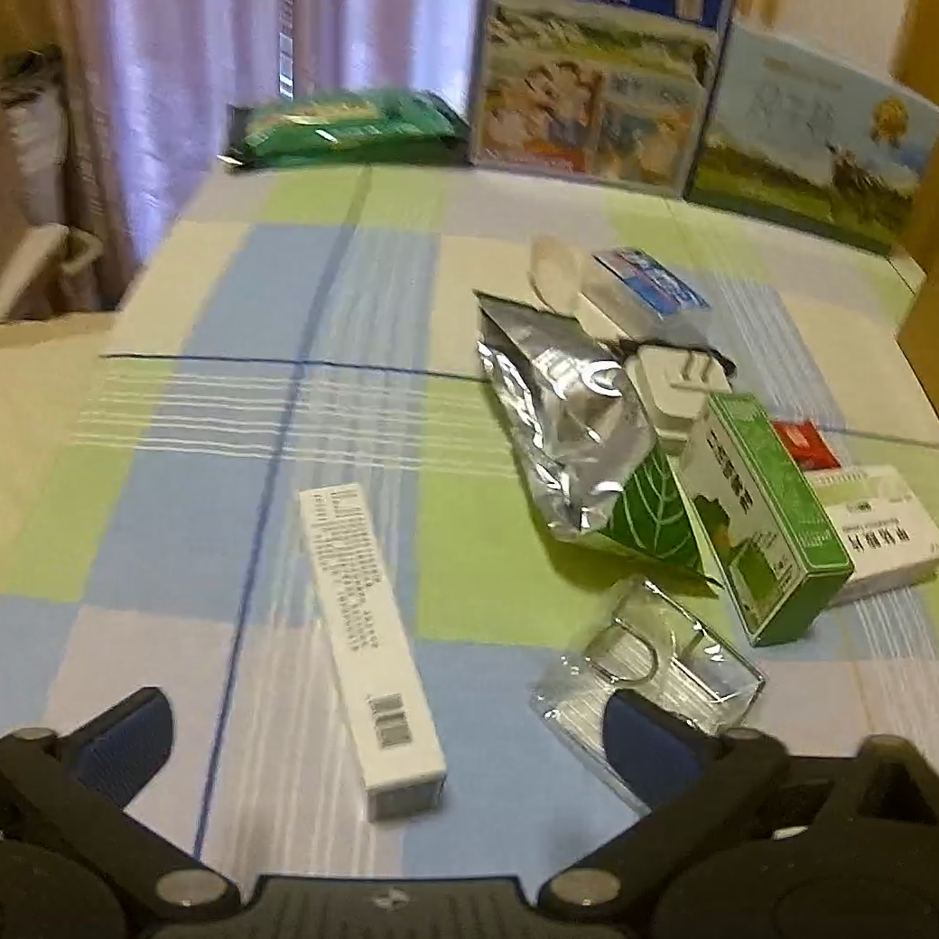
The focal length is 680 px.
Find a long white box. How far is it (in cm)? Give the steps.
Position in the image: (373, 642)
Edges: (332, 658), (407, 640)
Apparent size = sqrt((407 - 332)^2 + (658 - 640)^2) = 77 px
True size: about 2.7 cm
Depth = focal length * true size / apparent size = 680 * 2.7 / 77 = 23.8 cm
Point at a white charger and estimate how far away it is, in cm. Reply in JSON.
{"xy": [673, 387], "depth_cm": 35.1}
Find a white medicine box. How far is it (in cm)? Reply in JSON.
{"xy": [881, 534], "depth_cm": 29.6}
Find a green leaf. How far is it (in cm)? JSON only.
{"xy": [654, 513], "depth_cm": 29.0}
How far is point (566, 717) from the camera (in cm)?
25.7
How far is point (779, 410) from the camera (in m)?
0.388
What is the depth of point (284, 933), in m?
0.054
